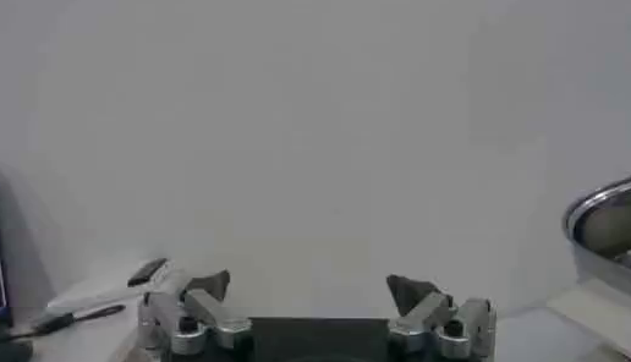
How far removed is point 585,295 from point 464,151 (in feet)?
1.035

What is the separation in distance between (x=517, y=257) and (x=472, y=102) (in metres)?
0.242

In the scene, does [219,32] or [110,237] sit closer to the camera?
[219,32]

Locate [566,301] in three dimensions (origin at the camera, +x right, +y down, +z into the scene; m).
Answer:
(0.185, 0.089, 0.308)

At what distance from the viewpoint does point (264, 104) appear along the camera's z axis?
1.924 feet

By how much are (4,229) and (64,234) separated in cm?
10.0

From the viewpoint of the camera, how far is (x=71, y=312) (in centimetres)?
52.7

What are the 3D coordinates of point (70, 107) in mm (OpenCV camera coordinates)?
(-375, -113, 589)

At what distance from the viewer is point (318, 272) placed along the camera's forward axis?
62.9 cm

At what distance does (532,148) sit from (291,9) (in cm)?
39.3

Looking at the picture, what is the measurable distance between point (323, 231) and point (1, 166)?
51.8 centimetres

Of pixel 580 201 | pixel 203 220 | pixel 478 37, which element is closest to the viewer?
pixel 580 201

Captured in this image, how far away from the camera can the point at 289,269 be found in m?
0.628

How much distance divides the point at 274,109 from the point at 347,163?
0.133 metres

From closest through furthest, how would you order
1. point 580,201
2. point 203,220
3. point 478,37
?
point 580,201 → point 478,37 → point 203,220

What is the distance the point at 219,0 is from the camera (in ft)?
1.847

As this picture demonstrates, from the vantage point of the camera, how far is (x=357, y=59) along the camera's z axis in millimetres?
574

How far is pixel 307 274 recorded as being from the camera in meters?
0.629

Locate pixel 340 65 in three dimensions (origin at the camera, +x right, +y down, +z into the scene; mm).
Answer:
(35, -164, 575)

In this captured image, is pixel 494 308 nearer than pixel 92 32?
No

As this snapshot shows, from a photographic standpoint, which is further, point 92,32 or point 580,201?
point 92,32

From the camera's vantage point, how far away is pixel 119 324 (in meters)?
0.464

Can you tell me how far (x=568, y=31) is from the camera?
0.553 meters
